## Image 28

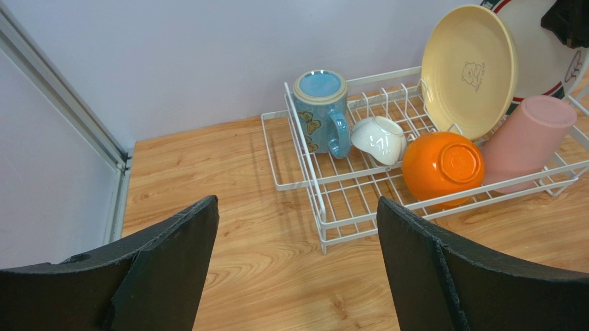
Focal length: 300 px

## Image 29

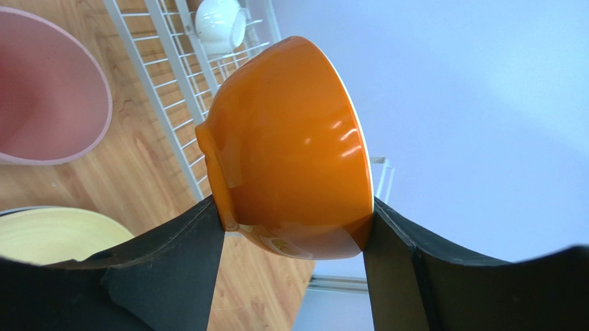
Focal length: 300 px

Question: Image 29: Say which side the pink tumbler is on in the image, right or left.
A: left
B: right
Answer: A

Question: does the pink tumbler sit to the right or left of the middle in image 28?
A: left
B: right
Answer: B

